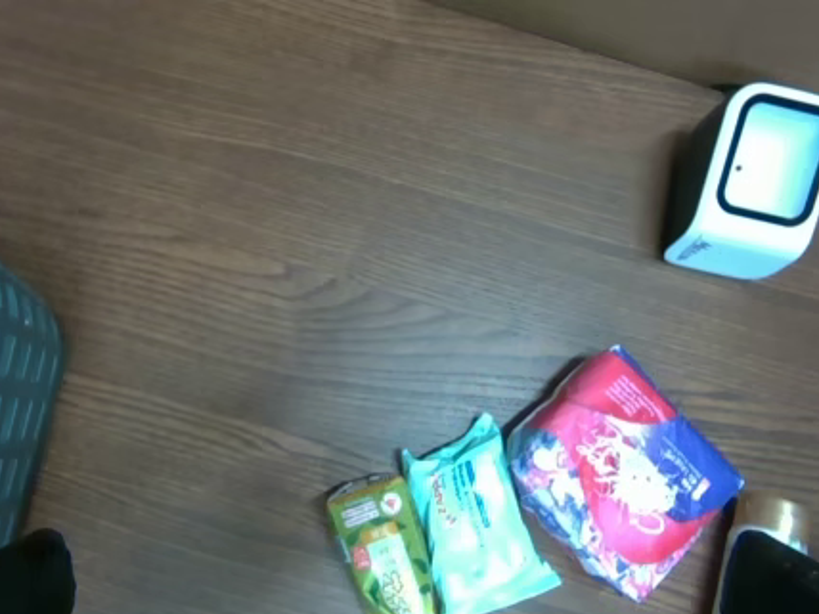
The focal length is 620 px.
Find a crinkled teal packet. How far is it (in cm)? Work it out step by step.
Position in the image: (492, 572)
Edges: (439, 450), (503, 608)
Apparent span = sqrt((503 - 439)^2 + (608 - 450)^2) = 170 px
Real span ≈ 11.7 cm
Depth = focal length * real span / apparent span = 620 * 11.7 / 170 = 42.7 cm
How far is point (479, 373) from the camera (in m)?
0.479
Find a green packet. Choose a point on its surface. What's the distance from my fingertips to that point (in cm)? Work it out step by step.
Where the fingertips would meet: at (381, 566), depth ≈ 9.5 cm
Green packet: at (370, 504), depth ≈ 41.6 cm
Forward = object depth - fingertip depth = 41.6 - 9.5 = 32.1 cm
Right of the fingertips ≈ -1.1 cm
Down from the fingertips ≈ 7.1 cm
Distance = sqrt(forward^2 + right^2 + down^2) = sqrt(32.1^2 + (-1.1)^2 + 7.1^2) = 32.9 cm
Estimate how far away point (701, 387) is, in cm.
49.1
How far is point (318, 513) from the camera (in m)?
0.454
